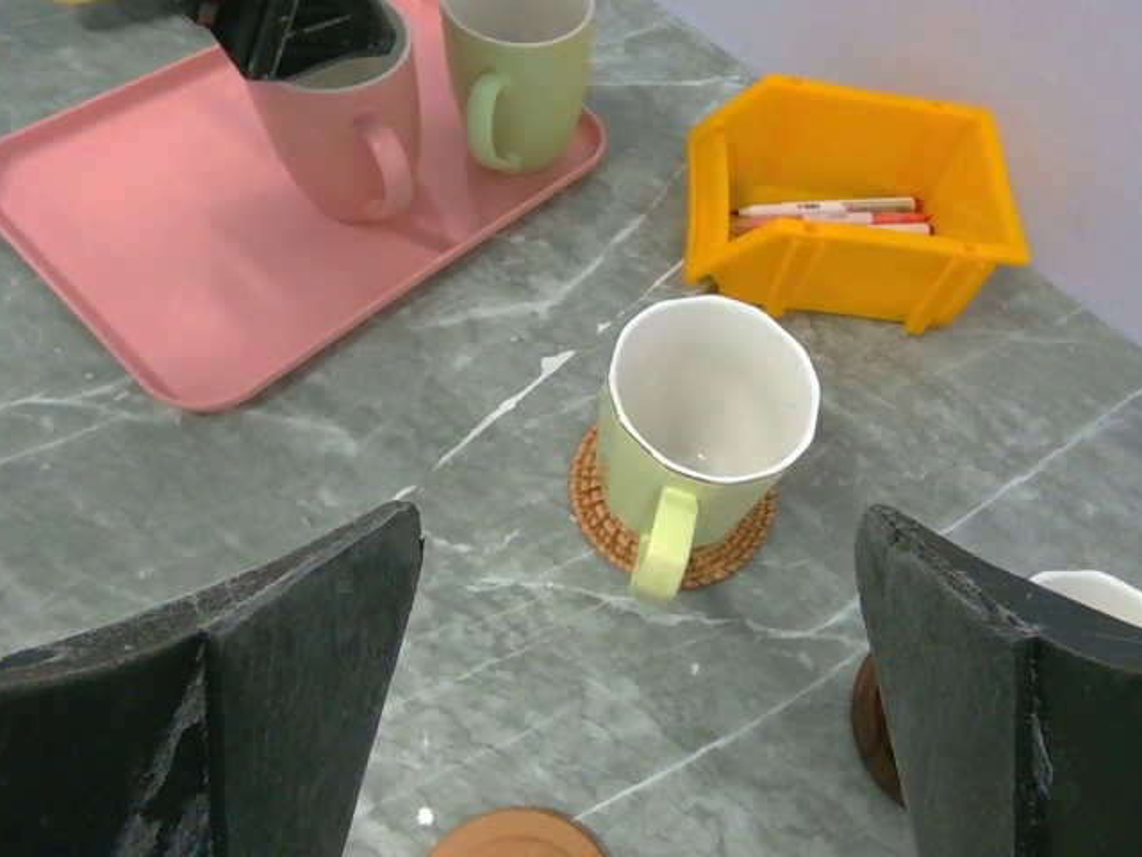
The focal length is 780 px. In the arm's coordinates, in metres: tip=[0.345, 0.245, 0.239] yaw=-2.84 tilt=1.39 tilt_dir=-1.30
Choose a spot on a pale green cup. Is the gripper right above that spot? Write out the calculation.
Pale green cup: at (504, 58)
Spot straight below the gripper: (584, 717)
Gap right in the picture ≈ -0.061 m
Gap up in the picture ≈ 0.301 m
Picture right, in the arm's axes = (cos(yaw), sin(yaw)) = (cos(-2.84), sin(-2.84)) = (-0.955, -0.297)
Picture up, in the arm's axes = (-sin(yaw), cos(yaw)) = (0.297, -0.955)
Move = gap right · picture right + gap up · picture up = -0.061 · (-0.955, -0.297) + 0.301 · (0.297, -0.955) = (0.148, -0.269) m
Target = tip + move = (0.345, 0.245) + (0.148, -0.269) = (0.493, -0.024) m
Length of the move = √(0.148² + (-0.269)²) = 0.307 m
Lined up (within 0.02 m)? 0.307 ≥ 0.02, so no
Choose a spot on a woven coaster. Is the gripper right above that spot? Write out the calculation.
Woven coaster: at (607, 545)
Spot straight below the gripper: (584, 717)
Gap right in the picture ≈ 0.008 m
Gap up in the picture ≈ 0.079 m
Picture right, in the arm's axes = (cos(yaw), sin(yaw)) = (cos(-2.84), sin(-2.84)) = (-0.955, -0.297)
Picture up, in the arm's axes = (-sin(yaw), cos(yaw)) = (0.297, -0.955)
Move = gap right · picture right + gap up · picture up = 0.008 · (-0.955, -0.297) + 0.079 · (0.297, -0.955) = (0.016, -0.078) m
Target = tip + move = (0.345, 0.245) + (0.016, -0.078) = (0.361, 0.167) m
Length of the move = √(0.016² + (-0.078)²) = 0.080 m
Lined up (within 0.02 m)? 0.080 ≥ 0.02, so no
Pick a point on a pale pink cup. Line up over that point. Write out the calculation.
Pale pink cup: at (339, 115)
Spot straight below the gripper: (584, 717)
Gap right in the picture ≈ -0.133 m
Gap up in the picture ≈ 0.251 m
Picture right, in the arm's axes = (cos(yaw), sin(yaw)) = (cos(-2.84), sin(-2.84)) = (-0.955, -0.297)
Picture up, in the arm's axes = (-sin(yaw), cos(yaw)) = (0.297, -0.955)
Move = gap right · picture right + gap up · picture up = -0.133 · (-0.955, -0.297) + 0.251 · (0.297, -0.955) = (0.202, -0.200) m
Target = tip + move = (0.345, 0.245) + (0.202, -0.200) = (0.547, 0.045) m
Length of the move = √(0.202² + (-0.200)²) = 0.284 m
Lined up before the move (within 0.02 m)? 0.284 ≥ 0.02, so no
